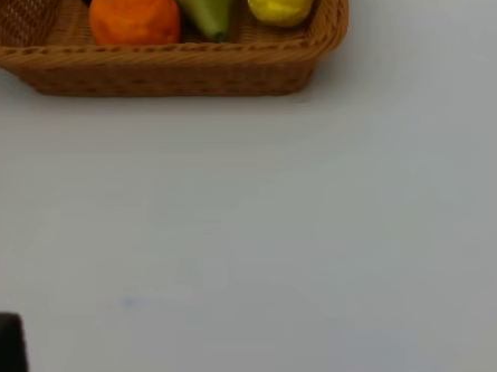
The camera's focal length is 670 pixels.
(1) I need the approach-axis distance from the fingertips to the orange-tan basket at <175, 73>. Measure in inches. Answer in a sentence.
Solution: Moving straight along its axis, the tool tip reaches the level of the orange-tan basket at <175, 73> after 16.2 in.
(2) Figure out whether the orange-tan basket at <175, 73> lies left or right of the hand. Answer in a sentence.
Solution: The orange-tan basket at <175, 73> lies to the gripper's left.
